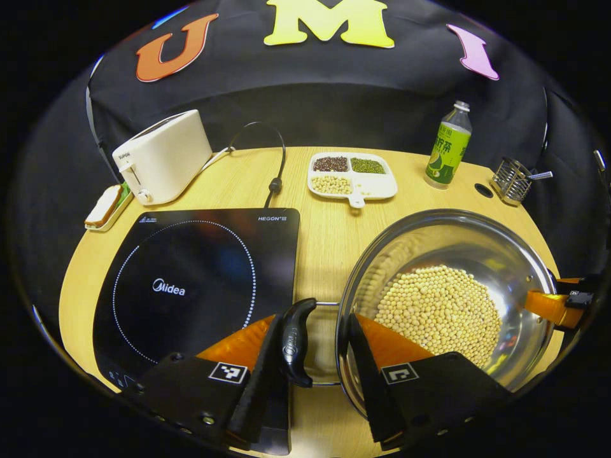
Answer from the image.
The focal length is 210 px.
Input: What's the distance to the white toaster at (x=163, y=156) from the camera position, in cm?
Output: 27.3 centimeters
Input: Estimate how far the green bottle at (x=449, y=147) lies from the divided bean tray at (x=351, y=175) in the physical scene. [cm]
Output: 18.8 centimeters
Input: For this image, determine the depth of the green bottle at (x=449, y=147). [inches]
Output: 10.0 inches
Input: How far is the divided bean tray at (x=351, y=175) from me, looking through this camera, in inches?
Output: 13.3 inches
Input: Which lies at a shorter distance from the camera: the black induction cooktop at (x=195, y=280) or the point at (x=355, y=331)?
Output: the point at (x=355, y=331)
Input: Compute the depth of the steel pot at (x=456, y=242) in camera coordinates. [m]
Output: 0.180 meters
